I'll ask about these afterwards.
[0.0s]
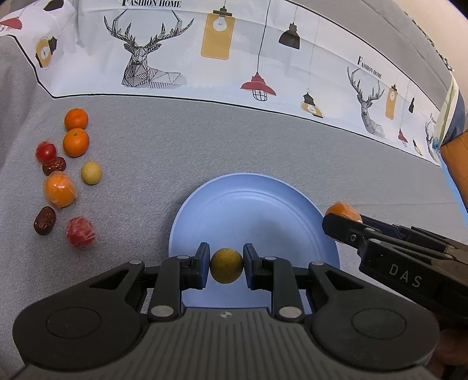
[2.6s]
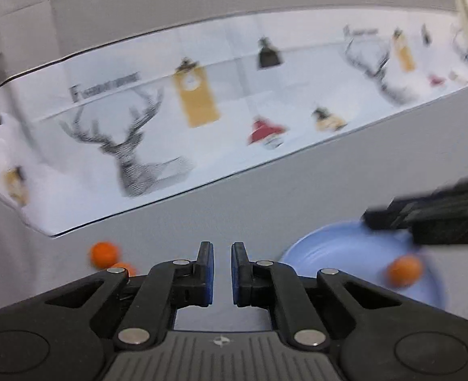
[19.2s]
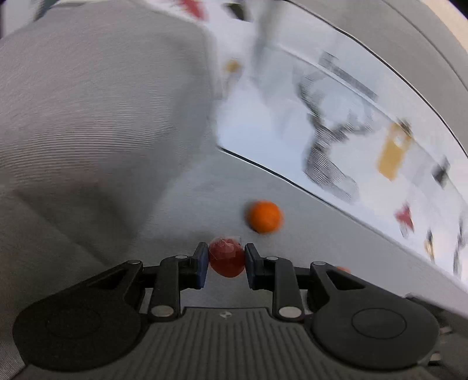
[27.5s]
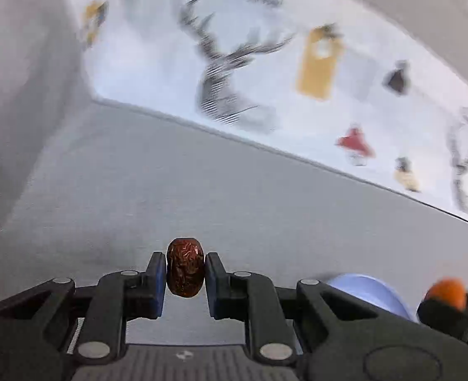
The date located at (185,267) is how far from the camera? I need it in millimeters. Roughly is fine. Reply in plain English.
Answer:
142 mm, roughly.
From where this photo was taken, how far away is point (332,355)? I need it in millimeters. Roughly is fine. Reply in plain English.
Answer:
60 mm.
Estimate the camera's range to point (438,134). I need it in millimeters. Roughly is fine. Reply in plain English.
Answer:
I'd say 559 mm.
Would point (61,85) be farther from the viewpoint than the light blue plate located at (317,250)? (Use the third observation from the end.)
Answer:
yes
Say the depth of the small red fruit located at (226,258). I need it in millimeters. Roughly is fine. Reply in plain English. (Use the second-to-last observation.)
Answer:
The camera is 140 mm from the small red fruit located at (226,258).
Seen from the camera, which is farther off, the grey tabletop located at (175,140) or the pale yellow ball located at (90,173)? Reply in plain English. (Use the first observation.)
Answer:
The grey tabletop is more distant.
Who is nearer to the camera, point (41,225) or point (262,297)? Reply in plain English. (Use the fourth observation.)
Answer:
Point (262,297) is the nearer one.
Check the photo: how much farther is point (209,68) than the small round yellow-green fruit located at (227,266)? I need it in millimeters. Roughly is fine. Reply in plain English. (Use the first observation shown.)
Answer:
Point (209,68) is 258 mm farther back.
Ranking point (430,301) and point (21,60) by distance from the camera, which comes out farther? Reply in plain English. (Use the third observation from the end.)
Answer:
The more distant is point (21,60).
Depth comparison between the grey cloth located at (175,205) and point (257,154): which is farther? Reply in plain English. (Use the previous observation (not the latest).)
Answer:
Looks like point (257,154).
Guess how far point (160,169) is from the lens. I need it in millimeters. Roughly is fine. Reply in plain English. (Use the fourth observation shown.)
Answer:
The depth is 320 mm.
